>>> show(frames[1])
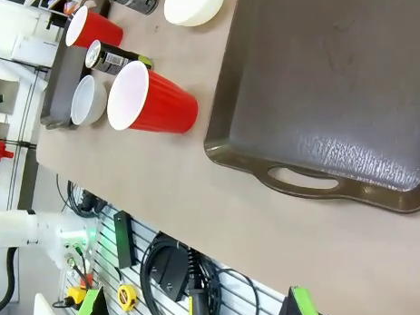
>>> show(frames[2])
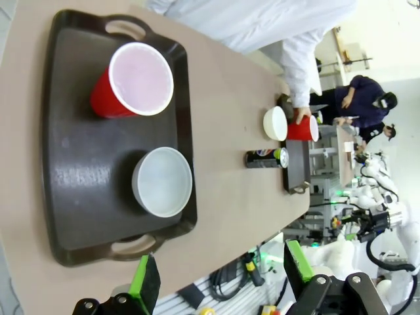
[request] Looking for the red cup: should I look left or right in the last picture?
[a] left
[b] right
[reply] [b]
